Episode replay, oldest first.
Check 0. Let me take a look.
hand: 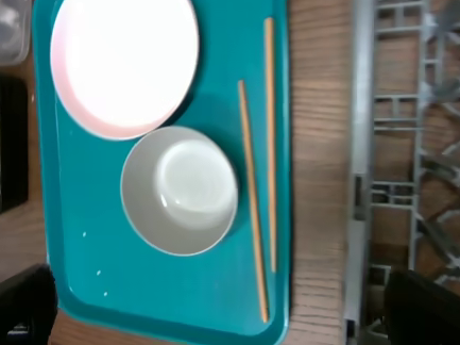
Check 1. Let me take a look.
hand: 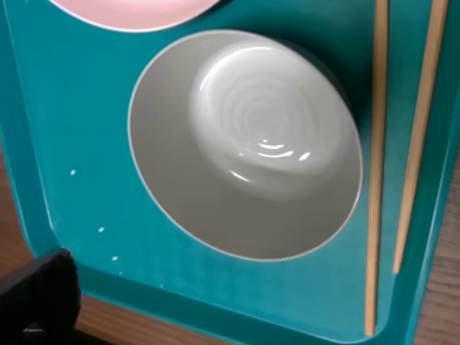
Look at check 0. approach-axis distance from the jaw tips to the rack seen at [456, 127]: 18.9 centimeters
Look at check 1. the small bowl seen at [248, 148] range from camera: 24.9 centimeters
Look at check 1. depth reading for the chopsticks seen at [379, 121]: 21.8 centimeters
